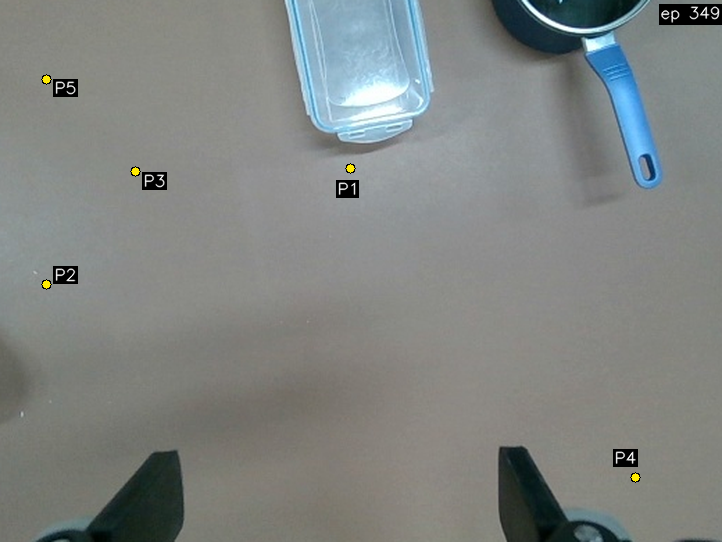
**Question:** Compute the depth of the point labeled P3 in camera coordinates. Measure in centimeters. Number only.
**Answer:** 64.5

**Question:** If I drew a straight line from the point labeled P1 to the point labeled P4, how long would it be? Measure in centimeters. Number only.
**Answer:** 53.4

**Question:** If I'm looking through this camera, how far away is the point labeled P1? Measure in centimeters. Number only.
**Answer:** 64.5

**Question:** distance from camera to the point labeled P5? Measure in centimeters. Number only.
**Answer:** 63.5

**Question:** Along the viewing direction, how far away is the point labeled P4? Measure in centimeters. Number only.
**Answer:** 68.0

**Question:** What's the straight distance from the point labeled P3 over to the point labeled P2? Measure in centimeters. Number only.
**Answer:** 17.5

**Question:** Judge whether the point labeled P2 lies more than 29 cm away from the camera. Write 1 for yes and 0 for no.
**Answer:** 1

